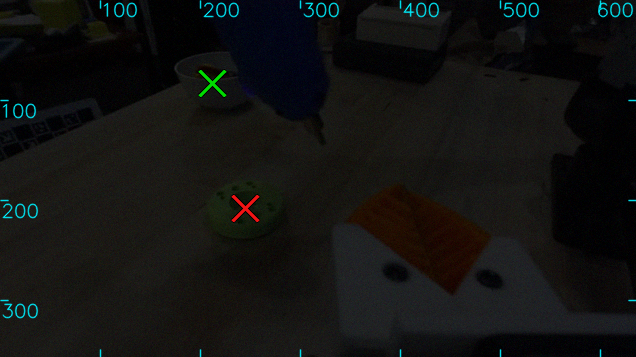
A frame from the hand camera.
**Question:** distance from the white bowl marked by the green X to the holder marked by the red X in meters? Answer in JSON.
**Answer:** {"result_m": 0.260}

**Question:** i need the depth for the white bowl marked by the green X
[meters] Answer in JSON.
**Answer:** {"result_m": 0.587}

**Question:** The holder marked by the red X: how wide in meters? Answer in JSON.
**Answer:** {"result_m": 0.087}

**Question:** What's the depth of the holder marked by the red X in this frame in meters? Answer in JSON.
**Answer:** {"result_m": 0.433}

